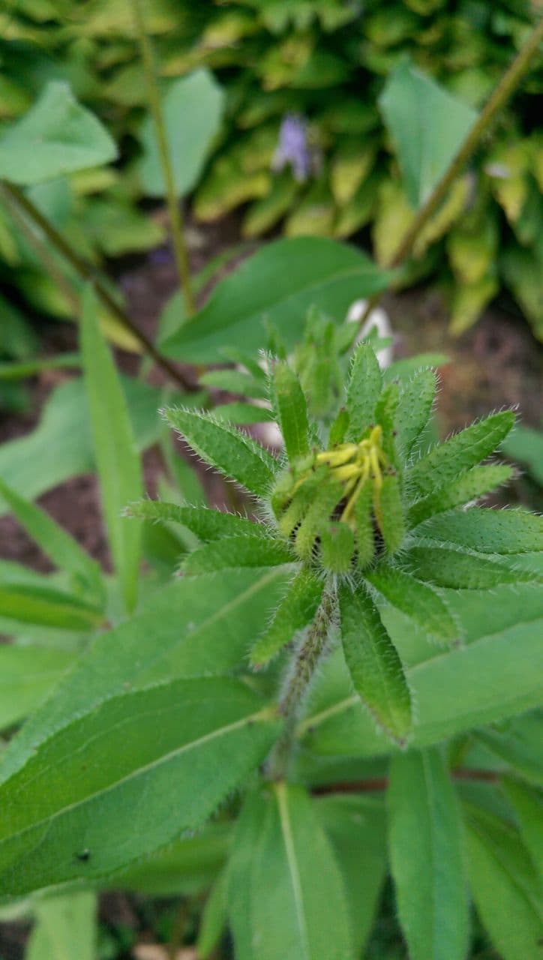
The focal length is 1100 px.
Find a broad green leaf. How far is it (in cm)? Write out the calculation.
Pixel: (112, 448)
Edge pixels: (89, 287), (133, 607)
Span in the image = √((133 − 89)² + (607 − 287)²) = 323 px
True span ≈ 8.6 cm
Distance = focal length × true span ÷ span in the image = 1100 × 8.6 ÷ 323 = 29.3 cm
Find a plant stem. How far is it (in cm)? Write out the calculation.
Pixel: (299, 685)
Edge pixels: (272, 778), (328, 592)
Span in the image = √((328 − 272)² + (778 − 592)²) = 194 px
True span ≈ 3.9 cm
Distance = focal length × true span ÷ span in the image = 1100 × 3.9 ÷ 194 = 22.1 cm
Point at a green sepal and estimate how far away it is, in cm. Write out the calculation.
Pixel: (375, 664)
Edge pixels: (344, 585), (404, 744)
Span in the image = √((404 − 344)² + (744 − 585)²) = 170 px
True span ≈ 2.9 cm
Distance = focal length × true span ÷ span in the image = 1100 × 2.9 ÷ 170 = 18.8 cm
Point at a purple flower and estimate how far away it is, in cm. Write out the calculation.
Pixel: (292, 147)
Edge pixels: (291, 113), (296, 180)
Span in the image = √((296 − 291)² + (180 − 113)²) = 67 px
True span ≈ 4.0 cm
Distance = focal length × true span ÷ span in the image = 1100 × 4.0 ÷ 67 = 65.7 cm
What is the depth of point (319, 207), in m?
0.689
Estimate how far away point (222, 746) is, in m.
0.230
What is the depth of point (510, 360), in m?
0.655
